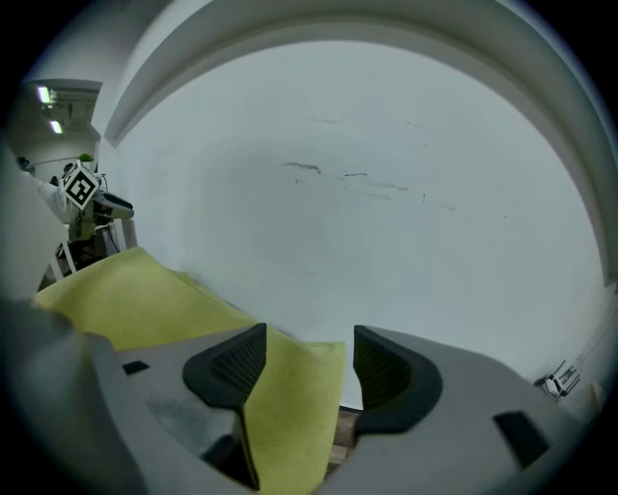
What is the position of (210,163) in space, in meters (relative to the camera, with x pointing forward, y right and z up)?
(0.314, -0.265, 0.233)

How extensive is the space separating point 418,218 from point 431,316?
24.3cm

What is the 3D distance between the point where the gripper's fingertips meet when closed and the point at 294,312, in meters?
0.30

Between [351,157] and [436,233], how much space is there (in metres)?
0.22

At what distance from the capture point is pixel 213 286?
0.46 m

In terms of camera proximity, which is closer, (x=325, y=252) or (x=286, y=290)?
(x=325, y=252)

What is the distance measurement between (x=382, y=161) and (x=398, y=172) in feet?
0.11

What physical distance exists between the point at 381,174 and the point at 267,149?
235 millimetres

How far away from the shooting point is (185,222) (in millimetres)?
407

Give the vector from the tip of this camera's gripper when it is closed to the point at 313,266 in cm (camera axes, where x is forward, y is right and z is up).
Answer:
(21.3, 1.5, 1.8)

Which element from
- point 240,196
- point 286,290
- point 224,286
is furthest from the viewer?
point 224,286

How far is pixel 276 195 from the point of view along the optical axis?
29.4 cm

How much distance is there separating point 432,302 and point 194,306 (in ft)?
1.57

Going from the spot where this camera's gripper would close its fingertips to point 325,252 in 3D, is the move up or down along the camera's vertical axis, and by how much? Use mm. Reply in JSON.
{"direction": "up", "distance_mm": 48}

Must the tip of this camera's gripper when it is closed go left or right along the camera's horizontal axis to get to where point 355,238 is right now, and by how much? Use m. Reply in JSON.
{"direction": "right", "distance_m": 0.097}

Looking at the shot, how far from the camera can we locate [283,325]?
40.9 cm

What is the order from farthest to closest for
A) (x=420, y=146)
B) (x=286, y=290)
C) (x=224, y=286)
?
(x=224, y=286) → (x=286, y=290) → (x=420, y=146)

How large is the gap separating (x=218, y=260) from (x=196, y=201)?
19.5 centimetres

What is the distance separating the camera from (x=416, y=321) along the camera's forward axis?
0.953ft

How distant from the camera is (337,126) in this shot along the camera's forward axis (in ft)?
0.72

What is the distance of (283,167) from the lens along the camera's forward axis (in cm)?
27.2

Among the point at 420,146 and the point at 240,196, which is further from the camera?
the point at 240,196

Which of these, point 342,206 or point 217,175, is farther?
point 217,175

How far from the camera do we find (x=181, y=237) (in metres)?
0.44

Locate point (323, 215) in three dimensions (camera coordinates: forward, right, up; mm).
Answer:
(280, 26, 69)

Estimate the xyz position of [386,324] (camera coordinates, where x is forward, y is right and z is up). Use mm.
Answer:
(314, 191, -183)

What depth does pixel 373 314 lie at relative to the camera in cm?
31.6
